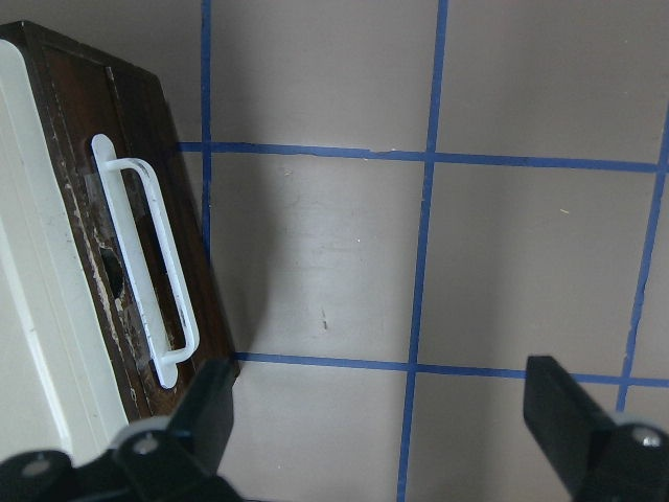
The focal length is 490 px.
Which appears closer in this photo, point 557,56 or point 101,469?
point 101,469

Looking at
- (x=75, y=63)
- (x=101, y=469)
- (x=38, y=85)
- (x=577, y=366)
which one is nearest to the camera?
(x=101, y=469)

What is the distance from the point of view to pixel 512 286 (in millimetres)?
532

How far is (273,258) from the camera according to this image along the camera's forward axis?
21.16 inches

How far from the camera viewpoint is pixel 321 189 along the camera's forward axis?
521 mm

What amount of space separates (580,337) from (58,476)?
552 mm

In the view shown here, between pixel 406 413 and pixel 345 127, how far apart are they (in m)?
0.331

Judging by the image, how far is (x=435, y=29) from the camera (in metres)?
0.484

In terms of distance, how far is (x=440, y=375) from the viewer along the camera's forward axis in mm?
557

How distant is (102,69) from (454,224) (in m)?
0.358

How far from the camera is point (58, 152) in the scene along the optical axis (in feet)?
1.035

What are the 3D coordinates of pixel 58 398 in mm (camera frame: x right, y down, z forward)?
(-208, 109, 356)

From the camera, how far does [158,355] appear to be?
384mm

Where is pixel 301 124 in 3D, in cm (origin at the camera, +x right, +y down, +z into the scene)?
(-4.3, -12.9, 50.8)

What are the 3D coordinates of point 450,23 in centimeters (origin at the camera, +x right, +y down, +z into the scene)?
(10.6, -22.3, 48.2)

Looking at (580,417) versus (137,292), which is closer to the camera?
(580,417)

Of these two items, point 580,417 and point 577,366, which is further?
point 577,366

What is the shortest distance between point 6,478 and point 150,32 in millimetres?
501

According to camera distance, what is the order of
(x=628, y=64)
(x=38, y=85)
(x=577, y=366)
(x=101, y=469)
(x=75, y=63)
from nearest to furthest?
(x=101, y=469), (x=38, y=85), (x=75, y=63), (x=628, y=64), (x=577, y=366)

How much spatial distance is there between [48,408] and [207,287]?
0.182m

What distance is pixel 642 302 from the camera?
20.80 inches

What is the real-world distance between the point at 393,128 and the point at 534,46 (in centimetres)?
15.8

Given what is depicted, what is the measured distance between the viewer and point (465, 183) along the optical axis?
20.18 inches
